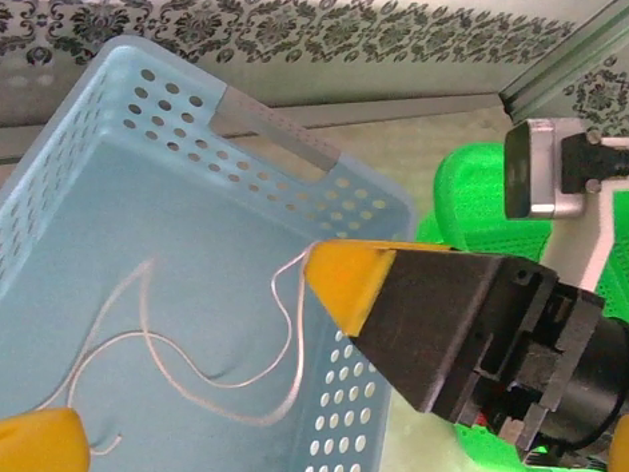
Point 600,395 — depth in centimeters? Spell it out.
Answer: seventeen centimetres
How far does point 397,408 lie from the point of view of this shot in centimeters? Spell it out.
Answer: thirty-eight centimetres
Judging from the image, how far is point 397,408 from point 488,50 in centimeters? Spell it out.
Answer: thirty-seven centimetres
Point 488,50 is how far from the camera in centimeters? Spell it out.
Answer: fifty-four centimetres
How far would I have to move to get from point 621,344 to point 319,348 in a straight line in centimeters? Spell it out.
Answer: twenty-one centimetres
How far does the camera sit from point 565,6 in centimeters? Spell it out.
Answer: fifty-one centimetres
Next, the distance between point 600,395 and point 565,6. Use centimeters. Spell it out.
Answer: forty-seven centimetres
